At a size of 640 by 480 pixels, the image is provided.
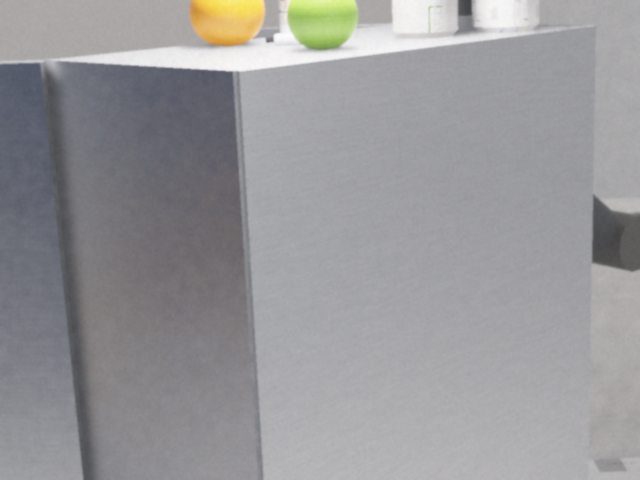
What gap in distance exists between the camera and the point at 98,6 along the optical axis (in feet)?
13.293

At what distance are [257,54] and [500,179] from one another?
0.272m

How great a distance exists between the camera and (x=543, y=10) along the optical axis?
484.9 cm

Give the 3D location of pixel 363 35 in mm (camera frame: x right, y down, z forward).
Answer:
(46, -215, 1165)

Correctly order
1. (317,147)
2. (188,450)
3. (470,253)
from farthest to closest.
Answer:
1. (470,253)
2. (188,450)
3. (317,147)

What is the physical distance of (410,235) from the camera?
99.4 cm

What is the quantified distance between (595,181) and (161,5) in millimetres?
1967

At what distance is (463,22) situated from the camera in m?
1.172

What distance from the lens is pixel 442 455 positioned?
107.5cm

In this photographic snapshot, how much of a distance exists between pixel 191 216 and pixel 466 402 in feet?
1.178

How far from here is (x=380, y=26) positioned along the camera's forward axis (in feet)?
4.300

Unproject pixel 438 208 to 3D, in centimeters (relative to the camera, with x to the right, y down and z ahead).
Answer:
(10.8, -2.9, 101.6)

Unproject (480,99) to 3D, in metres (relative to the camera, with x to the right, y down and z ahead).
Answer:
(0.150, -0.131, 1.037)

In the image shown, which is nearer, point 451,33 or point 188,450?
point 188,450

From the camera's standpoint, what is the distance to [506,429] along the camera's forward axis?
1.146m

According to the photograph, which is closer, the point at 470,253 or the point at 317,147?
the point at 317,147

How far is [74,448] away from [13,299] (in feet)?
0.527

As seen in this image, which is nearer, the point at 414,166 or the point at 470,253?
the point at 414,166

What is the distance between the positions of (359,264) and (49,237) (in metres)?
0.305

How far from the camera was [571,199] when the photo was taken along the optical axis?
1.169 meters

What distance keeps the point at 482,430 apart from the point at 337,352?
0.243 metres

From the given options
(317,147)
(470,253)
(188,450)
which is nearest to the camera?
(317,147)

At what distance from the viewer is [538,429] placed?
1.189 meters
